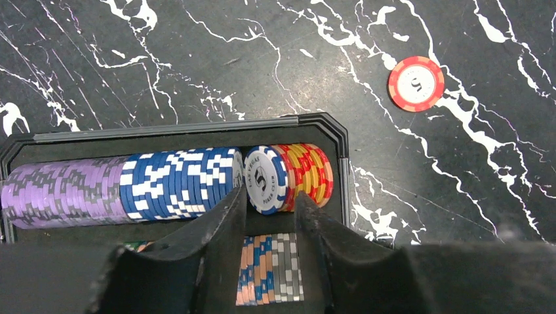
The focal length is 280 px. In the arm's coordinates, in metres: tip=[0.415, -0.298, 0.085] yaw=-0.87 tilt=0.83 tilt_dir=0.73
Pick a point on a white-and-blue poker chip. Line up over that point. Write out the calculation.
White-and-blue poker chip: pixel (263, 180)
Where the gripper would land: (268, 191)
Error right in the picture ~ -0.003 m
Error up in the picture ~ 0.006 m
Picture right, in the arm's axes = (cos(yaw), sin(yaw)) = (cos(-0.87), sin(-0.87)) = (0.645, -0.764)
Picture up, in the arm's axes = (-sin(yaw), cos(yaw)) = (0.764, 0.645)
Move = error right * picture right + error up * picture up = -0.003 * (0.645, -0.764) + 0.006 * (0.764, 0.645) = (0.003, 0.006) m
Target = tip + move = (0.415, -0.298) + (0.003, 0.006) = (0.418, -0.292) m
Distance to move = sqrt(0.003**2 + 0.006**2) = 0.007 m
Lined up already (within 0.02 m)? 0.007 < 0.02, so yes
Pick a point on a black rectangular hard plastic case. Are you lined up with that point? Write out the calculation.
Black rectangular hard plastic case: pixel (164, 128)
Where the gripper would land: (268, 191)
Error right in the picture ~ -0.060 m
Error up in the picture ~ 0.035 m
Picture right, in the arm's axes = (cos(yaw), sin(yaw)) = (cos(-0.87), sin(-0.87)) = (0.645, -0.764)
Picture up, in the arm's axes = (-sin(yaw), cos(yaw)) = (0.764, 0.645)
Move = error right * picture right + error up * picture up = -0.060 * (0.645, -0.764) + 0.035 * (0.764, 0.645) = (-0.012, 0.068) m
Target = tip + move = (0.415, -0.298) + (-0.012, 0.068) = (0.403, -0.230) m
Distance to move = sqrt((-0.012)**2 + 0.068**2) = 0.069 m
Lined up (within 0.02 m)? 0.069 >= 0.02, so no
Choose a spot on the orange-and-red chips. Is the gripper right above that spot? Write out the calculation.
Orange-and-red chips: pixel (311, 172)
Where the gripper would land: (268, 191)
Error right in the picture ~ 0.022 m
Error up in the picture ~ 0.011 m
Picture right, in the arm's axes = (cos(yaw), sin(yaw)) = (cos(-0.87), sin(-0.87)) = (0.645, -0.764)
Picture up, in the arm's axes = (-sin(yaw), cos(yaw)) = (0.764, 0.645)
Move = error right * picture right + error up * picture up = 0.022 * (0.645, -0.764) + 0.011 * (0.764, 0.645) = (0.023, -0.010) m
Target = tip + move = (0.415, -0.298) + (0.023, -0.010) = (0.438, -0.308) m
Distance to move = sqrt(0.023**2 + (-0.010)**2) = 0.025 m
Lined up (within 0.02 m)? 0.025 >= 0.02, so no
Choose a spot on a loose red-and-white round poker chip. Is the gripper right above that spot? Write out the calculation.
Loose red-and-white round poker chip: pixel (415, 84)
Where the gripper would land: (268, 191)
Error right in the picture ~ 0.103 m
Error up in the picture ~ 0.070 m
Picture right, in the arm's axes = (cos(yaw), sin(yaw)) = (cos(-0.87), sin(-0.87)) = (0.645, -0.764)
Picture up, in the arm's axes = (-sin(yaw), cos(yaw)) = (0.764, 0.645)
Move = error right * picture right + error up * picture up = 0.103 * (0.645, -0.764) + 0.070 * (0.764, 0.645) = (0.120, -0.034) m
Target = tip + move = (0.415, -0.298) + (0.120, -0.034) = (0.535, -0.332) m
Distance to move = sqrt(0.120**2 + (-0.034)**2) = 0.125 m
Lined up (within 0.02 m)? 0.125 >= 0.02, so no
